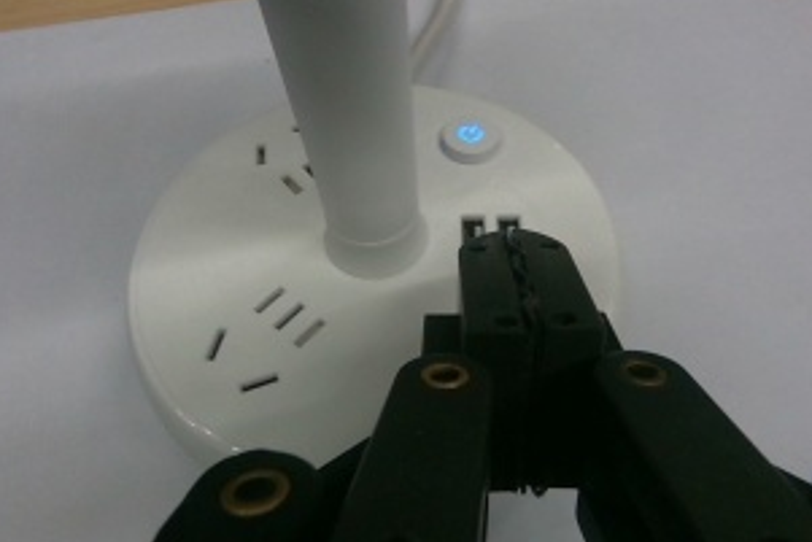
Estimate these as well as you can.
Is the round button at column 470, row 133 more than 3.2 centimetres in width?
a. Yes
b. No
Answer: b
